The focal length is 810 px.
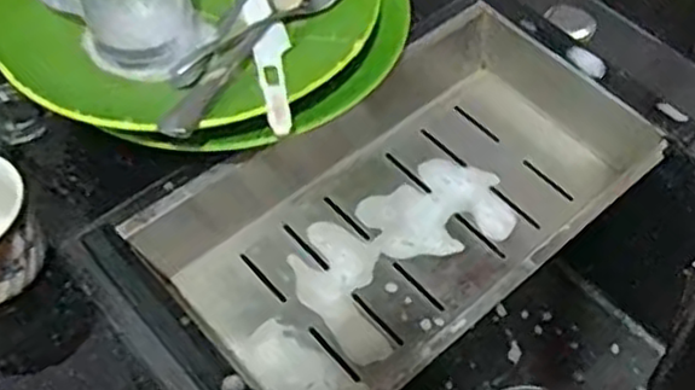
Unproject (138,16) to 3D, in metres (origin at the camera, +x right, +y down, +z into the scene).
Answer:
(-0.131, -0.114, 0.535)

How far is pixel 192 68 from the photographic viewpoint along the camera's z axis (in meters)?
0.525

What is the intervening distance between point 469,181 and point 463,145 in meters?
0.038

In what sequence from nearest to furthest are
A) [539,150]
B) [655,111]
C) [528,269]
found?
[528,269] → [655,111] → [539,150]

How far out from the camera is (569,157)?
605 mm

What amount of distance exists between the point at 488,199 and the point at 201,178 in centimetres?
20.1

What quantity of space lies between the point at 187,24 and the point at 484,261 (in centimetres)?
25.1

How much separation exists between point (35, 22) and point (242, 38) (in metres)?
0.141

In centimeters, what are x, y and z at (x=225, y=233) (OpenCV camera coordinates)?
(-8.3, 2.7, 58.1)

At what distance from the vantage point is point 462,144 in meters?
0.617

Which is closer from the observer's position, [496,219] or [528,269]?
[528,269]

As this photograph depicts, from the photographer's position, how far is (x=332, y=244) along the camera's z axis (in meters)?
0.569

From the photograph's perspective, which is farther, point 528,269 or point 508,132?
point 508,132

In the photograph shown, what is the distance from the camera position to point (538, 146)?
61.3cm

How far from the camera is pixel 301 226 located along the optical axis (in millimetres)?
580

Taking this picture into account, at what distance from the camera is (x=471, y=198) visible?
581 millimetres

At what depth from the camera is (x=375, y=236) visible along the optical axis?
1.876 ft

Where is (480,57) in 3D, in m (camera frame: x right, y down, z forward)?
(0.108, -0.111, 0.644)

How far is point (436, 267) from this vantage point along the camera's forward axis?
1.817ft

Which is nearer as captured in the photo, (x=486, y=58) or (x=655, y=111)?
(x=655, y=111)

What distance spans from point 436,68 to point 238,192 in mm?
180

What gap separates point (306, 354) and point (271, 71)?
7.06 inches

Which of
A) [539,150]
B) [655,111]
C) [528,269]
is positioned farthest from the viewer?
[539,150]
